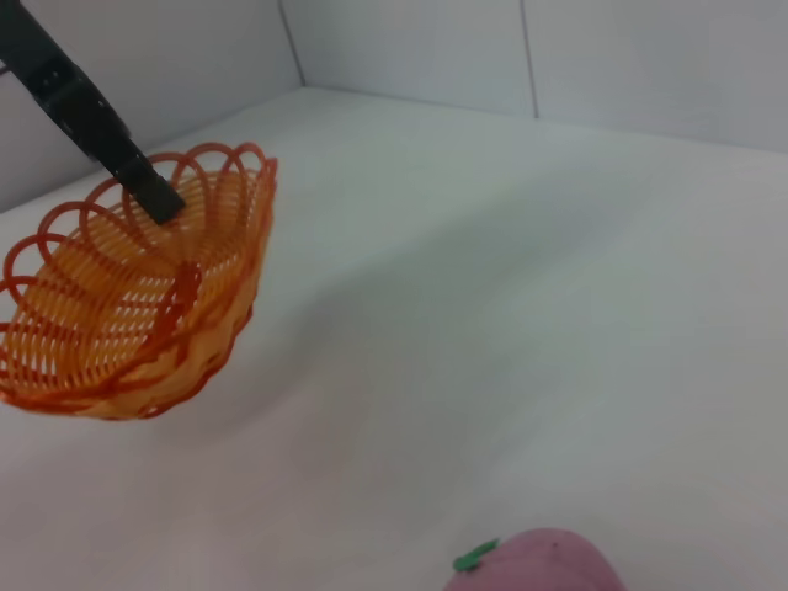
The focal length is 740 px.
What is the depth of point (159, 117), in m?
0.85
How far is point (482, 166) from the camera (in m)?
0.57
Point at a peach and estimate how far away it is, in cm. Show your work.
Location: (541, 563)
Endpoints: (456, 559), (606, 559)
Apparent span = 606 − 456 = 150 px
Physical span ≈ 4.2 cm
Depth = focal length × physical span / apparent span = 740 × 4.2 / 150 = 20.7 cm
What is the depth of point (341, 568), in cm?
27.6
